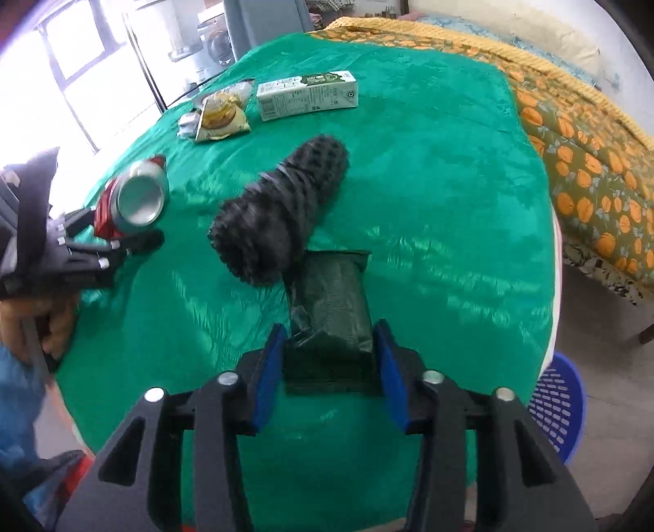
How far from the black trash-bag roll at (282, 217) is the spot at (147, 264)?
[A] 0.631 meters
[B] 0.065 meters
[C] 0.139 meters
[D] 0.296 meters
[C]
Please tell me whether the spot at (263, 460) or the can at (135, 201) is farther from the camera.
[A] the spot at (263, 460)
[B] the can at (135, 201)
[B]
What's the distance to the black trash-bag roll at (282, 217) from the camera position?
[A] 0.114 meters
[B] 0.181 meters
[C] 0.288 meters
[A]
ok so the spot at (349, 74) and the spot at (150, 141), which one is further away from the camera in this shot
[A] the spot at (349, 74)
[B] the spot at (150, 141)
[B]
What's the range from the camera to the spot at (147, 264)?
[A] 0.167 meters
[B] 0.114 meters
[C] 0.078 meters
[A]
Please determine how far apart the spot at (349, 74) and the can at (135, 201) are.
[A] 0.646 meters
[B] 0.277 meters
[C] 0.423 meters
[D] 0.985 meters
[B]
Quick one: depth of the spot at (405, 132)?
[A] 0.220 meters
[B] 0.312 meters
[A]
checking depth order, the spot at (337, 431) or the spot at (231, 128) nearer the camera?
[A] the spot at (337, 431)
[B] the spot at (231, 128)
[A]
